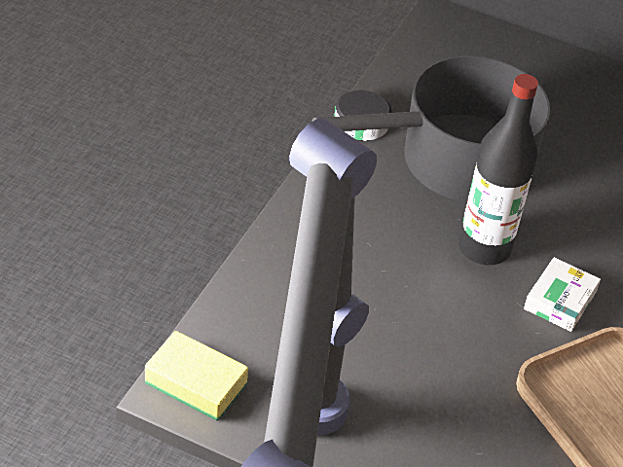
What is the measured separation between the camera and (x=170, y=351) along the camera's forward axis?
184.2 cm

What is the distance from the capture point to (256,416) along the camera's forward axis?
1.83 m

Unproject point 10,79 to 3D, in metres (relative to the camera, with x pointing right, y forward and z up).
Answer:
(-0.691, 3.362, 0.354)

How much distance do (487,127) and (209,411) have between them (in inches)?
27.62

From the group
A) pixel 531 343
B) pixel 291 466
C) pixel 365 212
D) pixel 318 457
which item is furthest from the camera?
pixel 365 212

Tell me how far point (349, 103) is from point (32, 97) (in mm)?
1316

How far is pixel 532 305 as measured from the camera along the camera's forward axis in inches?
77.96

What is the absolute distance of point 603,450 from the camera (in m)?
1.83

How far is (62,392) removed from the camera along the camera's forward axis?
9.023 feet

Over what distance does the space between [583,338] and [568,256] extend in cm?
16.8

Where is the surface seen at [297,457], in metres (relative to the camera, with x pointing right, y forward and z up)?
(-0.013, 1.301, -0.199)

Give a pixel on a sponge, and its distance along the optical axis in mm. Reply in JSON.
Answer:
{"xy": [196, 376], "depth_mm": 1818}

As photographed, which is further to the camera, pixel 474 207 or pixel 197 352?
pixel 474 207

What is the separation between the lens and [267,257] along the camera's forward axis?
201.9cm

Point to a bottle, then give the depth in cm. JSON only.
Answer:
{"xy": [501, 180], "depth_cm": 193.2}

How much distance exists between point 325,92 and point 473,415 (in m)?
1.68

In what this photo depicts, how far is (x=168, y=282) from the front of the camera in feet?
9.74

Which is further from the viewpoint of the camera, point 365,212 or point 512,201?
point 365,212

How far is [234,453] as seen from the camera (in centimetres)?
178.4
